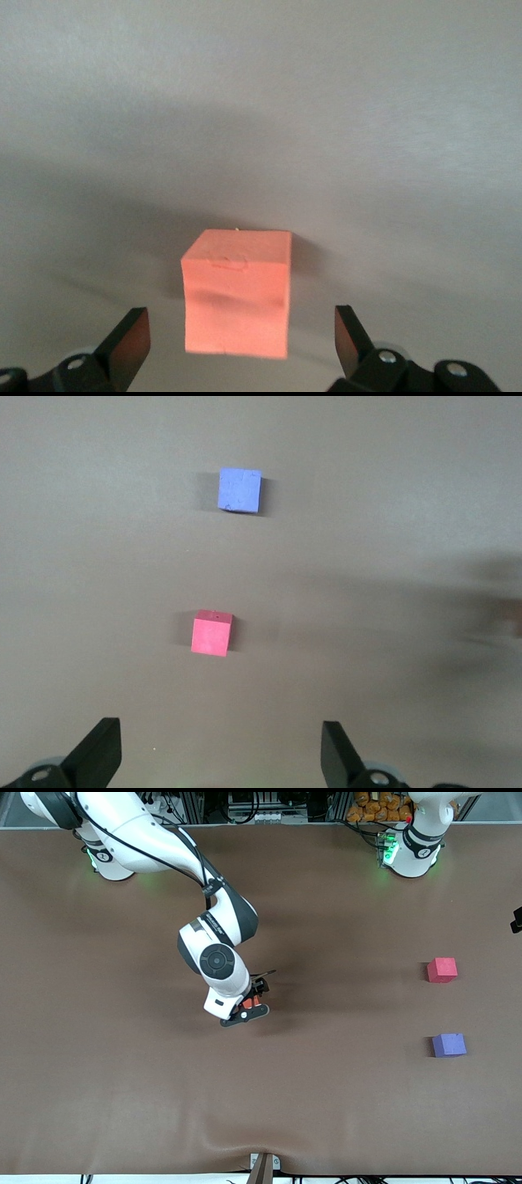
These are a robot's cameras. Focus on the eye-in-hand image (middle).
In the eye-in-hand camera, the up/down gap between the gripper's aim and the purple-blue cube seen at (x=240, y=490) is 21.2 cm up.
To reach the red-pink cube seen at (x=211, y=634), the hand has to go left.
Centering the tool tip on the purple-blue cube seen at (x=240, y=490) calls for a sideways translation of 0.6 cm right.
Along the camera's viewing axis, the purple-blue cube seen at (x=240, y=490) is 51.1 cm out.
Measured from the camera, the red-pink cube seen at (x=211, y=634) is 56.8 cm away.
